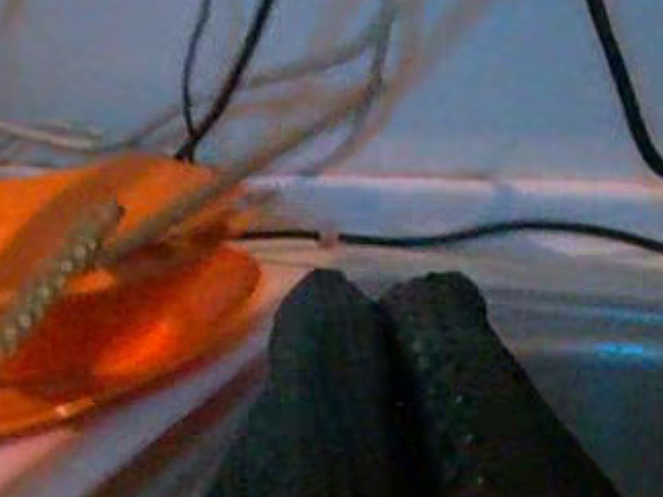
the surface at (107, 350) z-depth	33 centimeters
the surface at (493, 181)–the surface at (306, 282) distance	36 centimeters
closer one (the surface at (306, 282), the surface at (475, 239))	The surface at (306, 282)
the surface at (384, 99) range from camera	45 centimeters
